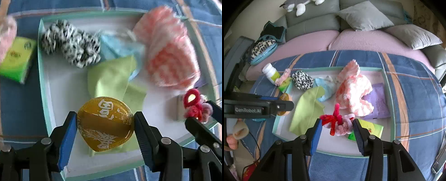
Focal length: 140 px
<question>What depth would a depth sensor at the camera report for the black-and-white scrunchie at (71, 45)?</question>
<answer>Roughly 6.0 inches.</answer>
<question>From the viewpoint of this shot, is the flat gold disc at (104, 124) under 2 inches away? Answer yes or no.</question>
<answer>No.</answer>
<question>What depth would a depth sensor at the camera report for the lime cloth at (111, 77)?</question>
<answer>Roughly 6.8 inches.</answer>
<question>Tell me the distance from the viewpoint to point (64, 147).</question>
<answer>Roughly 3.0 inches.</answer>
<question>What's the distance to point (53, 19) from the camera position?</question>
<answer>Roughly 6.8 inches.</answer>
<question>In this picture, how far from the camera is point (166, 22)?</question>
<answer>Roughly 7.5 inches.</answer>
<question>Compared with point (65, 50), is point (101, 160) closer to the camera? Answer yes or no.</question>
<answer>No.</answer>
